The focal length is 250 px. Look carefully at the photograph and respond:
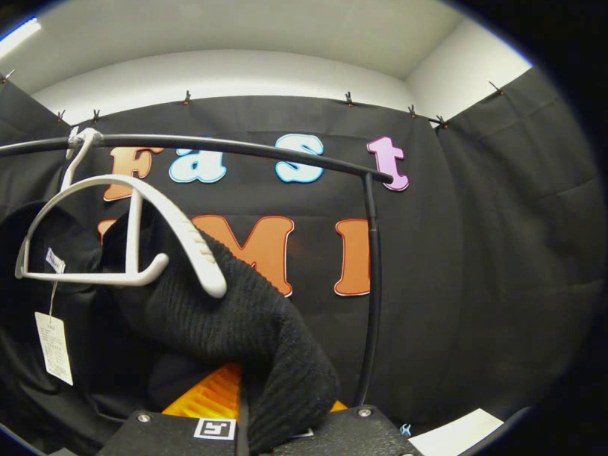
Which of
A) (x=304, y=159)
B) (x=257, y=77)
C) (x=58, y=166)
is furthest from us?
(x=257, y=77)

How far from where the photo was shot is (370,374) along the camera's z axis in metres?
0.275

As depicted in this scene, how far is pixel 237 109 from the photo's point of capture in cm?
104.0

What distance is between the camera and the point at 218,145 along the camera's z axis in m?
0.263

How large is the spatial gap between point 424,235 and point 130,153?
1.430 metres

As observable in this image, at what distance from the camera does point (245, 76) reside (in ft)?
3.857

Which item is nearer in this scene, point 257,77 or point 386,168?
point 386,168

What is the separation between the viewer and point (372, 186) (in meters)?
0.348

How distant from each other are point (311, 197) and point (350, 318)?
1.735ft

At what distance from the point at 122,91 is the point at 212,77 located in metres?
0.643

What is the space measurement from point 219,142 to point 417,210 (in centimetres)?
94.1

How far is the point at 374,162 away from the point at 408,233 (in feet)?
1.218

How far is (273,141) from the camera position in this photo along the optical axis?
38.58 inches

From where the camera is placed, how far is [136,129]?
0.911 m

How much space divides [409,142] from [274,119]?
2.301 feet

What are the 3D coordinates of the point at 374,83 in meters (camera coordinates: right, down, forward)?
(0.595, -1.173, 1.370)

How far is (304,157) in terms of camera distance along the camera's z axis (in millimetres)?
313

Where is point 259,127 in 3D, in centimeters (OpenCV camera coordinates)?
(-17.8, -53.4, 100.7)

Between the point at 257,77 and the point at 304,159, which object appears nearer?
the point at 304,159

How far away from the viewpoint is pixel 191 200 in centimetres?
87.0

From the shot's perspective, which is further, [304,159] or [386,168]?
[386,168]

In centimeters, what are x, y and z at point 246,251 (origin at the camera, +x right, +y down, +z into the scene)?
(-20.3, 9.7, 82.8)

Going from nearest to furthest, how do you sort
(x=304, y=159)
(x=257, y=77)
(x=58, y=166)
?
1. (x=304, y=159)
2. (x=58, y=166)
3. (x=257, y=77)
